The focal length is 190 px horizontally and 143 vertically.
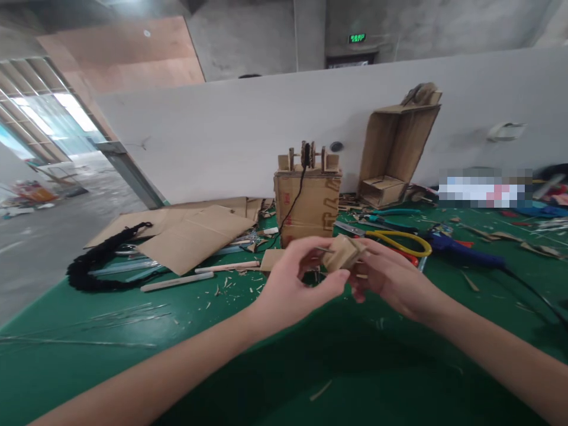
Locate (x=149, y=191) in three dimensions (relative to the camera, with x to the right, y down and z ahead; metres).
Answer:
(-0.426, -0.089, 0.586)

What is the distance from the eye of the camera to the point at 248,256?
388 millimetres

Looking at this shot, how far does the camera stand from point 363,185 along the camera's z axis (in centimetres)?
54.2

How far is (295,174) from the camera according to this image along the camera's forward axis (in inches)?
10.97

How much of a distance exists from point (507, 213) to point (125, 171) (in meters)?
1.01

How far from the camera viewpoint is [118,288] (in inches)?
13.25

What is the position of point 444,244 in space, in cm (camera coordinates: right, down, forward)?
(30.2, 7.7, 34.9)

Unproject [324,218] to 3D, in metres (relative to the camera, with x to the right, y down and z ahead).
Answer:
(0.069, 0.013, 0.317)

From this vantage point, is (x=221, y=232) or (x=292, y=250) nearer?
(x=292, y=250)

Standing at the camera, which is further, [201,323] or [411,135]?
[411,135]

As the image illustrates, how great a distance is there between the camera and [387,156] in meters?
0.45

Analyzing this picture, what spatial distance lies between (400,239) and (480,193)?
0.987ft

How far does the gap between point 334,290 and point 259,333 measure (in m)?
0.09

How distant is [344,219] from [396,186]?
6.49 inches

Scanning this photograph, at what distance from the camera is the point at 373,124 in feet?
1.29

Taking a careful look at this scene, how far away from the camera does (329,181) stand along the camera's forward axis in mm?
272

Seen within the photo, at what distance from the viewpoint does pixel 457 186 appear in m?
0.51

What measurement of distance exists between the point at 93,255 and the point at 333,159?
561 millimetres

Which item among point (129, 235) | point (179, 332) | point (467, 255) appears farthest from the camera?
point (129, 235)

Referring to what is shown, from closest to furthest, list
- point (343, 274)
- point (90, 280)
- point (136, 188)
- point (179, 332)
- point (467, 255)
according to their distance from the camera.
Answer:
1. point (343, 274)
2. point (179, 332)
3. point (467, 255)
4. point (90, 280)
5. point (136, 188)

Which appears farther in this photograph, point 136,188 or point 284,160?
point 136,188

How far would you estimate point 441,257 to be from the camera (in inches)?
12.99

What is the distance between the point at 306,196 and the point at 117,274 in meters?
0.42
